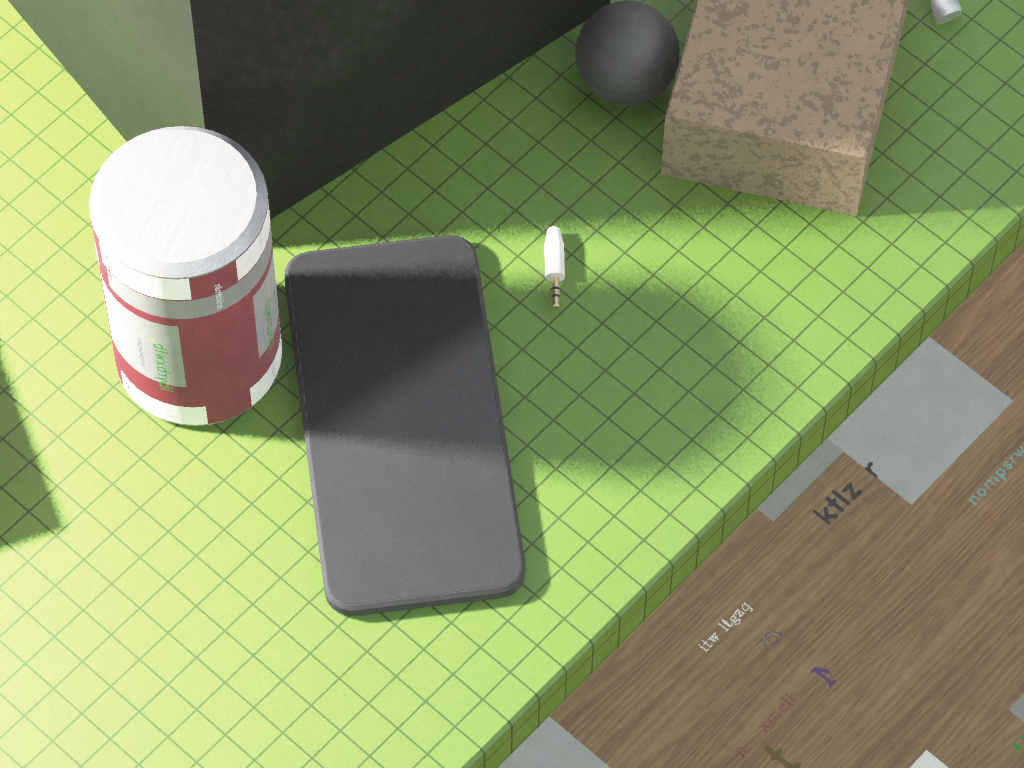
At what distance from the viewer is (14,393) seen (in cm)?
151.0

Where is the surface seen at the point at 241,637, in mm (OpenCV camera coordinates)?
(-103, 97, 1459)

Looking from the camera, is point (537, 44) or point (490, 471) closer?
point (490, 471)

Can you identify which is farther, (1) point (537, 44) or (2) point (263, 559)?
(1) point (537, 44)

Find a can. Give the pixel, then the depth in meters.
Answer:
(188, 274), 1.399 meters

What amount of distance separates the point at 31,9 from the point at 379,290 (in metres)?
0.194

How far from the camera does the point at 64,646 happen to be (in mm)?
1457

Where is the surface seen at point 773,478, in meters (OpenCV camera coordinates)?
(0.103, 0.037, 1.510)

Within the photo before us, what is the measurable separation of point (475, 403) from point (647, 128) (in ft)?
0.496

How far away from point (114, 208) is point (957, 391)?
39.67 inches

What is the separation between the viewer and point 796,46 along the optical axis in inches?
60.54

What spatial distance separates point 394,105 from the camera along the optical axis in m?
1.545

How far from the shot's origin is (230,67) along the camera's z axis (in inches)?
56.71

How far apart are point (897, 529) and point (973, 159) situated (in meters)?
0.735

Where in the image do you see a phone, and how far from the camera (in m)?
[403,426], 1.495 m

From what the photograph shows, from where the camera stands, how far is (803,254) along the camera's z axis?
1.543 metres

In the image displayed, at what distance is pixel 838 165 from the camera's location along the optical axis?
1.522 meters

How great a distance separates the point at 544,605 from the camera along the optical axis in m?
1.467
